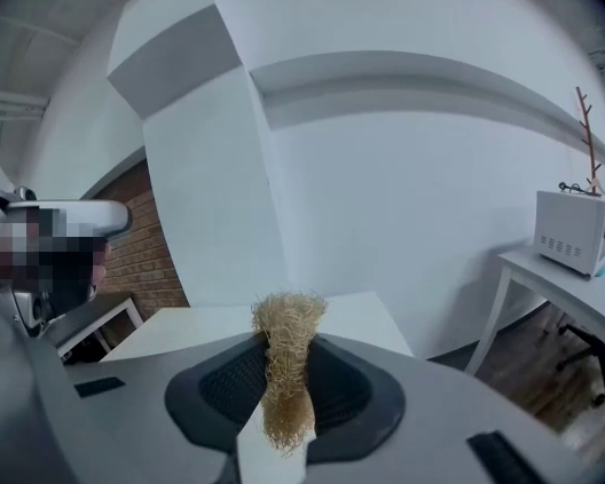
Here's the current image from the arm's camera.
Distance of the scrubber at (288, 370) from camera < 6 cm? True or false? false
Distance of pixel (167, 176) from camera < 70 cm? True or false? true
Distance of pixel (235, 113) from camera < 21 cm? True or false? false
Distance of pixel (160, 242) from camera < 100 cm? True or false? true
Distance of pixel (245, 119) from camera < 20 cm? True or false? false
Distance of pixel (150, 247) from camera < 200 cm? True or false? true
